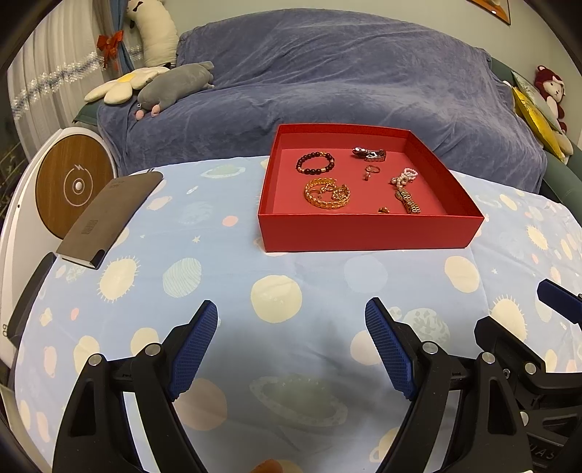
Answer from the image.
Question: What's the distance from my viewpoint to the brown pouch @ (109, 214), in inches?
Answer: Somewhere near 11 in.

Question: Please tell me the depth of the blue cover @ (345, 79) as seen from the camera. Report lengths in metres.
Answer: Close to 0.81 m.

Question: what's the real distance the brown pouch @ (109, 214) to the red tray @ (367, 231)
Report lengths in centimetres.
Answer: My estimate is 37 cm.

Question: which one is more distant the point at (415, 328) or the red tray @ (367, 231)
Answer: The farther one is the red tray @ (367, 231).

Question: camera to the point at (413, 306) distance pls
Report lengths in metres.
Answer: It's about 0.18 m away.

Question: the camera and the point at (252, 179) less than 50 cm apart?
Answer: yes

